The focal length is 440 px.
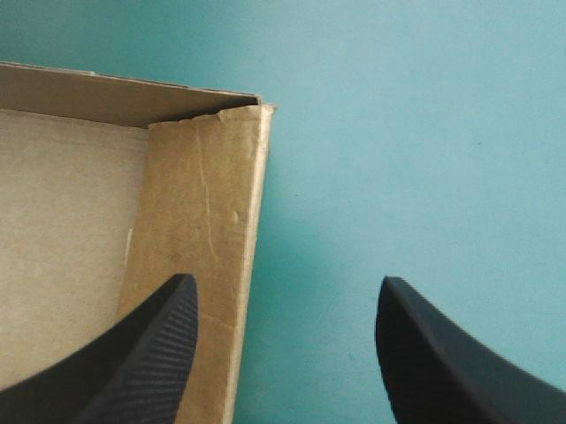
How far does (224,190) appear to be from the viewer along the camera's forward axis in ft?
0.59

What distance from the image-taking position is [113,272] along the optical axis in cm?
26.5

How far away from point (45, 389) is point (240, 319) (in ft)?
0.33

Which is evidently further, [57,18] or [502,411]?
[57,18]

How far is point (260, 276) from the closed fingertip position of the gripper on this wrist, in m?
0.15

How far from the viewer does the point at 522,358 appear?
26.6cm

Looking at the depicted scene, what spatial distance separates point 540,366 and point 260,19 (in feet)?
0.90

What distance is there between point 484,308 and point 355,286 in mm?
79

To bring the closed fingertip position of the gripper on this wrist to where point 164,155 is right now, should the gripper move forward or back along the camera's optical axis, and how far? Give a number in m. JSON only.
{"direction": "forward", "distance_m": 0.112}

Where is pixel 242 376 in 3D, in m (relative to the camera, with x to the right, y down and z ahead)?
(-0.024, 0.112, 0.265)

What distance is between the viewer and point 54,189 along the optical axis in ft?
0.88

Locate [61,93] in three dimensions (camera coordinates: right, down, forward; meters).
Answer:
(-0.103, -0.046, 0.205)

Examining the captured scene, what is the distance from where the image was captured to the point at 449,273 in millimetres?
270

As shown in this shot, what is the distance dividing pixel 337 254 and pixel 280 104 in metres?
0.10

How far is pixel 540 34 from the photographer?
0.910 feet

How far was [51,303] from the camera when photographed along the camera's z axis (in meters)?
0.26

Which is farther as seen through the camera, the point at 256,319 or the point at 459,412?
the point at 256,319

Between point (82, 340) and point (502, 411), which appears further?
point (82, 340)

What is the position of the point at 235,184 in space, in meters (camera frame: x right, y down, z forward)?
(-0.018, -0.003, 0.173)

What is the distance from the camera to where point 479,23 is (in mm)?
278

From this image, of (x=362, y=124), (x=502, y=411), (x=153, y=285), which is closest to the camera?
(x=502, y=411)

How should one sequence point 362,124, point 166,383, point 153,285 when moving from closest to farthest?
point 166,383, point 153,285, point 362,124

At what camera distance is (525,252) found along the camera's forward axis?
0.27 m

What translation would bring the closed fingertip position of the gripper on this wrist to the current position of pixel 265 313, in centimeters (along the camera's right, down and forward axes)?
(-1.1, 4.3, 14.6)

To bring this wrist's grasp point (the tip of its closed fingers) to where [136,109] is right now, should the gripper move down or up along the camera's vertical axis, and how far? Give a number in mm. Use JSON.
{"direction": "up", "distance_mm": 73}

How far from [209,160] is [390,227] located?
0.13 metres

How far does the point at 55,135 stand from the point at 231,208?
15.7 cm
